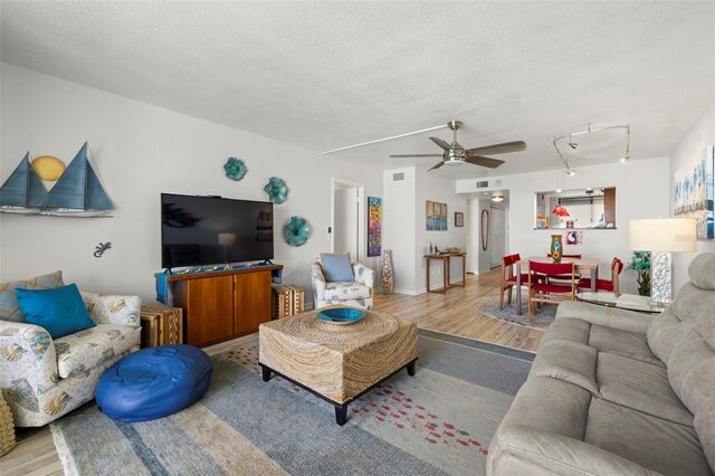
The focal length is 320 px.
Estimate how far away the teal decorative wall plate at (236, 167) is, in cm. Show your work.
Edge pixels: (223, 169), (248, 169)
Actual size: about 30.7 cm
Size in pixels = 248 - 223 = 25 px
Distance from the camera = focal length * actual size / size in pixels = 320 * 30.7 / 25 = 393.0 cm
